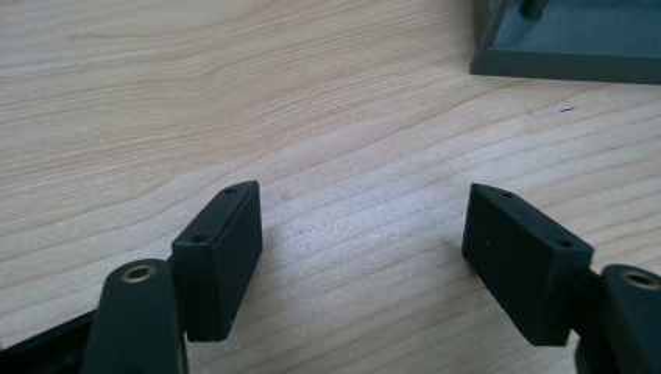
### How far off is the surface at column 236, row 343 from whoever took this picture?
around 4 inches

### How far into the scene is the surface at column 52, row 164, counting from the camera?
around 5 inches

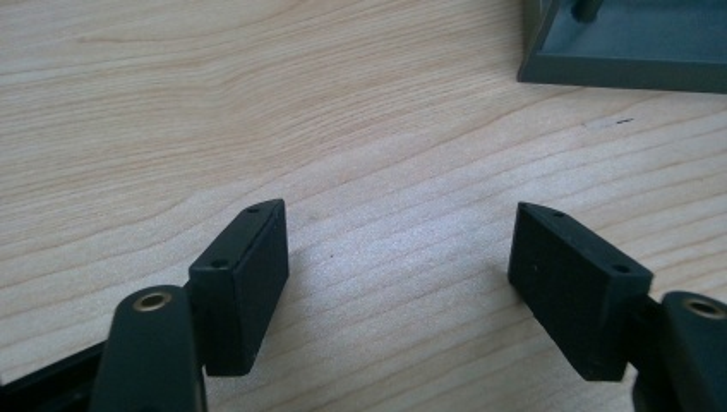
### How far off is the surface at column 458, row 114 from whoever took this picture?
around 5 inches

### How far into the scene is the surface at column 446, row 273, counting from the camera?
around 4 inches

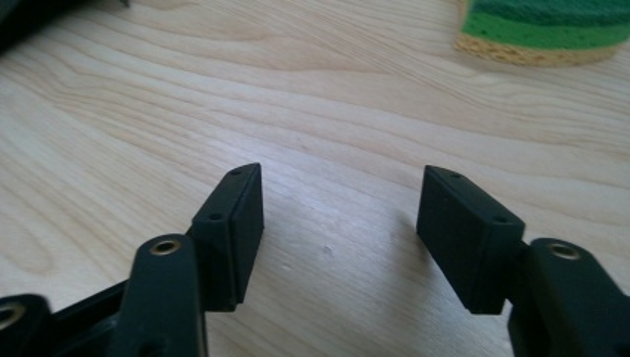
### How far off is the surface at column 571, row 290 from whoever took this picture?
around 2 inches

### How far into the scene is the surface at column 404, row 249, counting from the camera?
around 4 inches

